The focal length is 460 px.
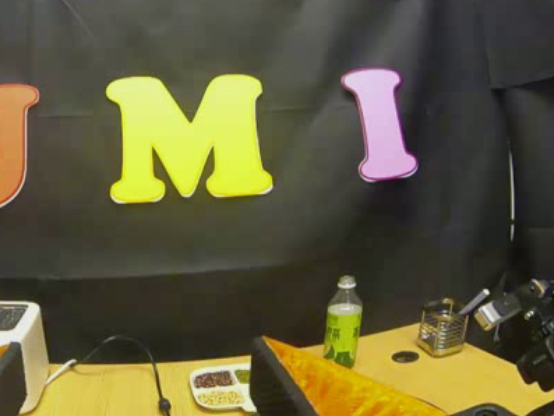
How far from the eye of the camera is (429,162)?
1075 millimetres

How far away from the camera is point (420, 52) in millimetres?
1059

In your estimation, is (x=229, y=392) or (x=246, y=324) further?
(x=246, y=324)

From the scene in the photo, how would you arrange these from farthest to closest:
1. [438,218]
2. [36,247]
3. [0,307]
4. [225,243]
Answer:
1. [438,218]
2. [225,243]
3. [36,247]
4. [0,307]

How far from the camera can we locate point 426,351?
813mm

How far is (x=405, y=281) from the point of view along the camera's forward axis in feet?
3.402

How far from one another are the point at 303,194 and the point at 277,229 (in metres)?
0.103

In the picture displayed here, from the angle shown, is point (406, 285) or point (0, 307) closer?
point (0, 307)

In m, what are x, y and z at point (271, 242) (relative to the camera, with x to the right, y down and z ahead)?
(-0.010, 0.082, 0.947)

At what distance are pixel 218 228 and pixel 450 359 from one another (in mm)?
562

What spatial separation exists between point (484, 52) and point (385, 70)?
394mm

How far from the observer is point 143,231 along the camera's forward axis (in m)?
0.873

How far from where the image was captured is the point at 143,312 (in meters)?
0.863

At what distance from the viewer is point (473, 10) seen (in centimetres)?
114.1

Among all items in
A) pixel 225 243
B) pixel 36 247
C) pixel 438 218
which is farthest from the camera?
pixel 438 218

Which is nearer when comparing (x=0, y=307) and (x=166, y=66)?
(x=0, y=307)

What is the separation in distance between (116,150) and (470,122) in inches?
35.72

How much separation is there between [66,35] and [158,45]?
0.206m

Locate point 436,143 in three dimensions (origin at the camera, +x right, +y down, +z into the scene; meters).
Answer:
(0.415, -0.170, 1.085)

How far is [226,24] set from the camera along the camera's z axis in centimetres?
94.1

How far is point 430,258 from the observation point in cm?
106.6

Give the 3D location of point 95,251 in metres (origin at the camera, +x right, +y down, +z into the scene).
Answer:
(-0.358, 0.107, 0.840)

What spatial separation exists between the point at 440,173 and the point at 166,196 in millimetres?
676
